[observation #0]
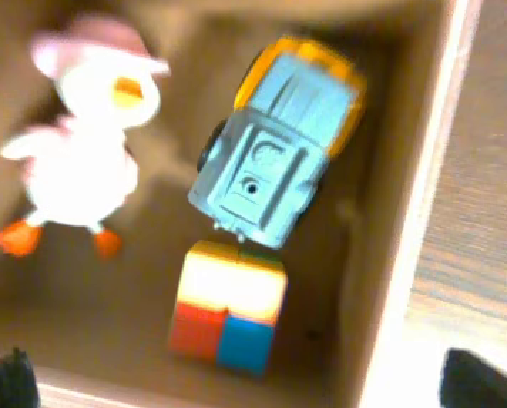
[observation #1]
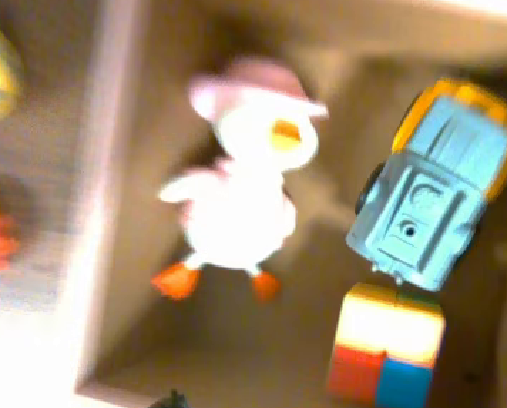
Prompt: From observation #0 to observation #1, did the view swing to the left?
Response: yes

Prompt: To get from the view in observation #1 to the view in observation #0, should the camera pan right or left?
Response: right

